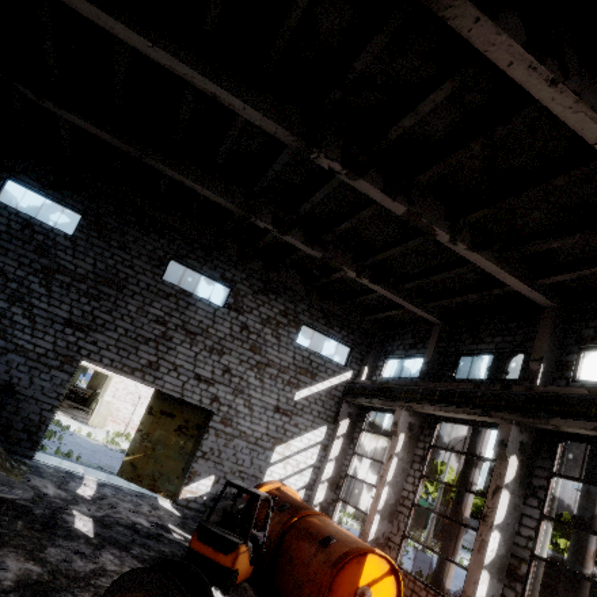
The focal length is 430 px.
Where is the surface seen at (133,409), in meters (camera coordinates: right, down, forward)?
(-13.13, 8.91, 33.26)

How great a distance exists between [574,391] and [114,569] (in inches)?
443

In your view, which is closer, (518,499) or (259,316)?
(518,499)

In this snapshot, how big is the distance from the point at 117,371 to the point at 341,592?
36.5 ft

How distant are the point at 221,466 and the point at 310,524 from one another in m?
6.46

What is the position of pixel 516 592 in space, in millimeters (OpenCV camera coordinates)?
(5300, 7199, 10216)

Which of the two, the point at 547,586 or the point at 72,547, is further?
the point at 547,586

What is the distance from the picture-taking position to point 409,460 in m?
15.4

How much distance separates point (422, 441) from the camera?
15434 mm

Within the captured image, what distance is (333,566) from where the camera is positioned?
31.6 ft

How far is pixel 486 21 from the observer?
6.52 m

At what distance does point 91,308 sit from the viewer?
53.2ft

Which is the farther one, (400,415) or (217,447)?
(217,447)

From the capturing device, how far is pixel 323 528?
11.4m

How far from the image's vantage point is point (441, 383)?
574 inches

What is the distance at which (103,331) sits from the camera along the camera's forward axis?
16248 millimetres

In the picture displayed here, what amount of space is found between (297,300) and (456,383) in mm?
8158

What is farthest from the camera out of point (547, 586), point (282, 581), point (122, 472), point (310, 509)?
point (547, 586)

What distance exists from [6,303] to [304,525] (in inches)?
503

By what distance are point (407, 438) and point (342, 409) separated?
4363 millimetres

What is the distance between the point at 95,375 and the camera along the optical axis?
247 feet

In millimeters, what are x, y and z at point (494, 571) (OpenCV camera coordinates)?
(4900, 6887, 10517)

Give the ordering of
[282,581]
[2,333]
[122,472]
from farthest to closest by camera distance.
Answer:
[122,472]
[2,333]
[282,581]
